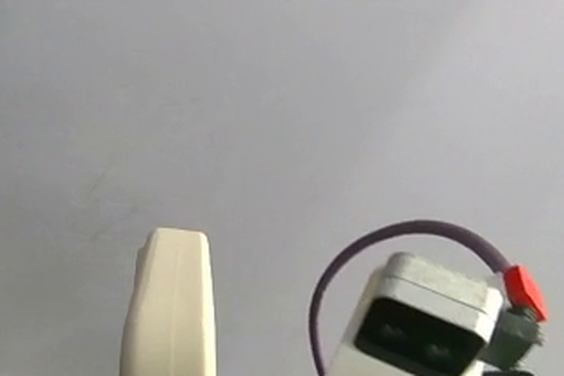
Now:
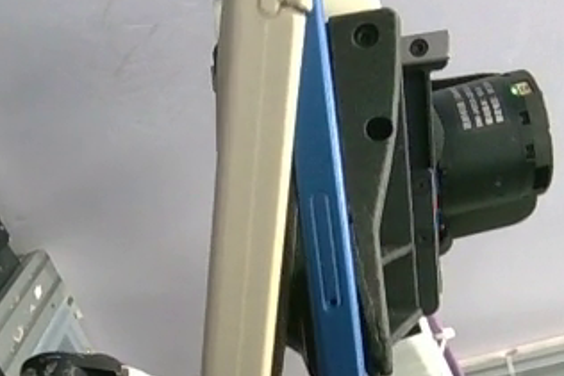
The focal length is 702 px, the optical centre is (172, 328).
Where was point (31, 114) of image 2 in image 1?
[6, 257]
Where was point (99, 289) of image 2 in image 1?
out of view
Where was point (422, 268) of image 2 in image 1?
moved
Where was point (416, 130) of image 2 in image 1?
moved
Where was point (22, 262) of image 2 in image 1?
out of view
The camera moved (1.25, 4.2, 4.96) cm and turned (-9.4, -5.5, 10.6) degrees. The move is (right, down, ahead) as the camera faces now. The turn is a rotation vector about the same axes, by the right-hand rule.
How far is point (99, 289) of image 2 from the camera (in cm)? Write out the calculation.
In image 1: out of view, so can't triangulate
Estimated depth ≈ 81.0 cm
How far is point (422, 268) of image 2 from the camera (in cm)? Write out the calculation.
In image 1: it moved, so can't triangulate
Estimated depth ≈ 23.7 cm
